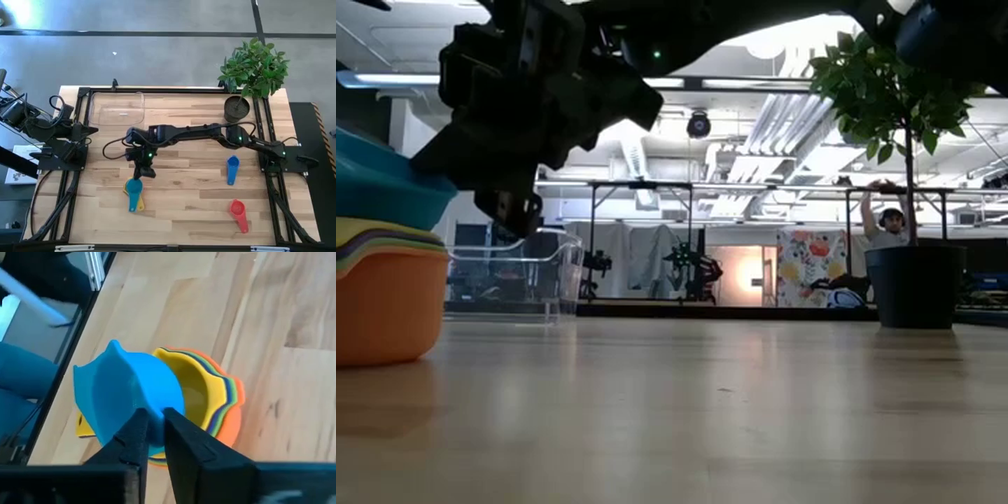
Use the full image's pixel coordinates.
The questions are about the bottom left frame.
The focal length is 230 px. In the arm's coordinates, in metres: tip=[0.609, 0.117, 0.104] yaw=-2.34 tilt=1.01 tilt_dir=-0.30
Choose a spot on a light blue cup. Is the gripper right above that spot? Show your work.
Light blue cup: at (124, 395)
Going straight down, the gripper lands at: (157, 417)
Offset right in the image ~ -0.014 m
Offset up in the image ~ 0.012 m
Image right, in the arm's axes = (cos(yaw), sin(yaw)) = (cos(-2.34), sin(-2.34)) = (-0.696, -0.718)
Image up, in the arm's axes = (-sin(yaw), cos(yaw)) = (0.718, -0.696)
Move = offset right * image right + offset up * image up = -0.014 * (-0.696, -0.718) + 0.012 * (0.718, -0.696) = (0.018, 0.002) m
New position = tip + move = (0.609, 0.117) + (0.018, 0.002) = (0.627, 0.119) m
Length of the move = sqrt(0.018**2 + 0.002**2) = 0.018 m
Lined up (within 0.02 m)? 0.018 < 0.02, so yes
